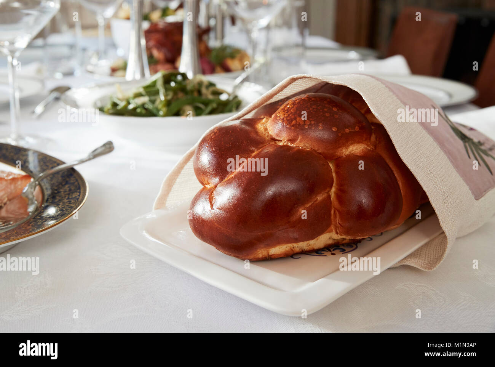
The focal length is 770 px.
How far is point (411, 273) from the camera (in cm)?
72.2
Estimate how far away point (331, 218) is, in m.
0.700
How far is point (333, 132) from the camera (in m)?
0.702
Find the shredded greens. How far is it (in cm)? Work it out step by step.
Position in the image: (172, 97)
Edge pixels: (100, 107), (235, 95)
Apparent size = √((235 - 100)² + (107 - 95)²) = 136 px
Actual size ≈ 18.4 cm
Distance = focal length · actual size / apparent size = 770 · 18.4 / 136 = 104.2 cm
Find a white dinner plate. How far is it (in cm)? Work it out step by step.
Position in the image: (276, 274)
Edge pixels: (120, 232), (437, 234)
Apparent size = √((437 - 120)² + (234 - 232)²) = 317 px
Actual size ≈ 29.0 cm
Distance = focal length · actual size / apparent size = 770 · 29.0 / 317 = 70.4 cm
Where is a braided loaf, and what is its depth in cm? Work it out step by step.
Position in the image: (300, 178)
Edge pixels: (193, 200), (399, 158)
Apparent size = √((399 - 193)² + (200 - 158)²) = 210 px
Actual size ≈ 19.2 cm
Distance = focal length · actual size / apparent size = 770 · 19.2 / 210 = 70.4 cm
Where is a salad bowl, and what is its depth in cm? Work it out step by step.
Position in the image: (154, 126)
Edge pixels: (66, 107), (259, 96)
Apparent size = √((259 - 66)² + (107 - 96)²) = 193 px
Actual size ≈ 24.5 cm
Distance = focal length · actual size / apparent size = 770 · 24.5 / 193 = 97.7 cm
